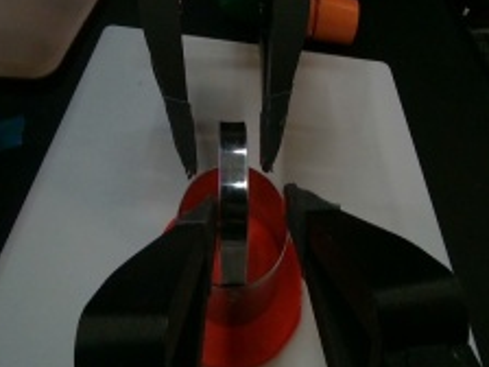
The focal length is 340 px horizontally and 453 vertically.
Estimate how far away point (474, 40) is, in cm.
37.5
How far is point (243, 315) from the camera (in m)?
0.176
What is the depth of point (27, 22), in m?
0.323
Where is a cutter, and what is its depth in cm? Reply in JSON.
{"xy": [232, 197], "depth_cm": 13.2}
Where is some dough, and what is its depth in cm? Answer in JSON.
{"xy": [247, 348], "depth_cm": 17.7}
